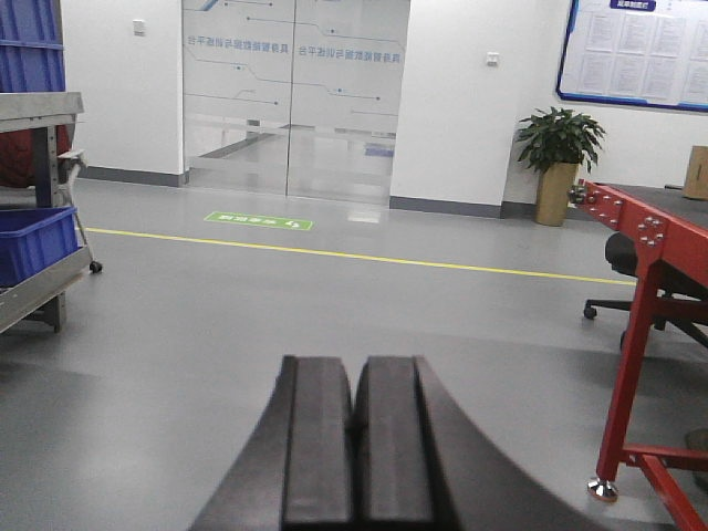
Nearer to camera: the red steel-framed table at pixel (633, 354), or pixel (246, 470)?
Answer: Pixel (246, 470).
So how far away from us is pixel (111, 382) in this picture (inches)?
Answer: 71.2 inches.
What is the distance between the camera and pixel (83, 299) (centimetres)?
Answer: 242.1 centimetres.
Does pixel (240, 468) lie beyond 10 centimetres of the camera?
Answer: Nope.
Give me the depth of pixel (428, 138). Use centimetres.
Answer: 453.5 centimetres.
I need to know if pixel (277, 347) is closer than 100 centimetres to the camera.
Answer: Nope.
